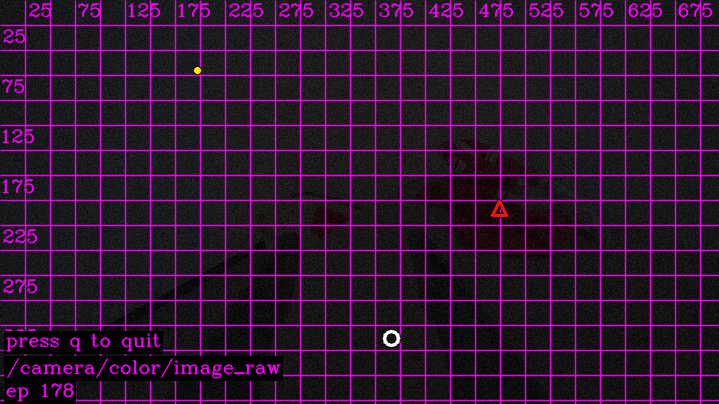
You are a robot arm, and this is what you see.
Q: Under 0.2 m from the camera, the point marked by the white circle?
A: no
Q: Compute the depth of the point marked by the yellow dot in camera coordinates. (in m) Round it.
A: about 0.51 m
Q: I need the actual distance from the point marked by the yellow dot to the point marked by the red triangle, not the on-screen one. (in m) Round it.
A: about 0.57 m
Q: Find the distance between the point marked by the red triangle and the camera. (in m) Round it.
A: about 0.35 m
